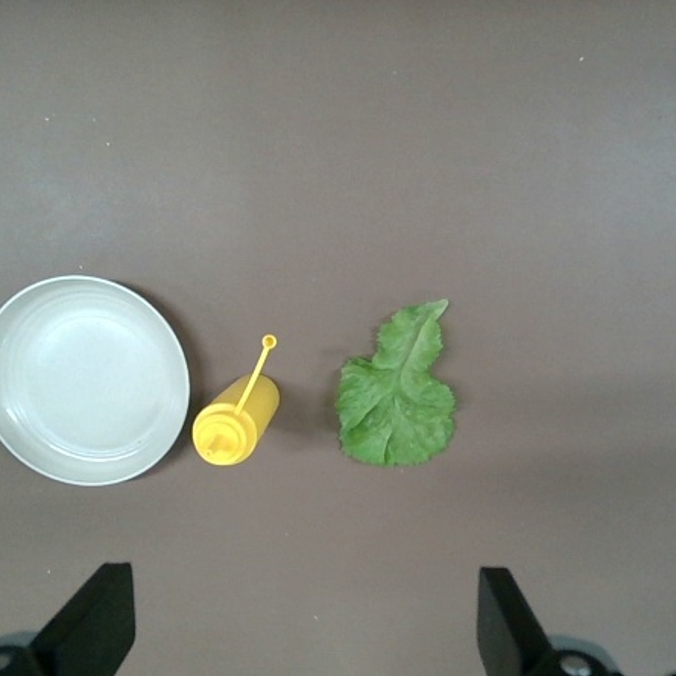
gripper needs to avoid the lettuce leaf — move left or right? left
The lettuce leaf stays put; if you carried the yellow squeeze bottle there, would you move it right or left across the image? right
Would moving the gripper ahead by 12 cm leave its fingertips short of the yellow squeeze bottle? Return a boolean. true
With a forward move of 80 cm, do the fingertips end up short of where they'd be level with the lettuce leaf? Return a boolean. false
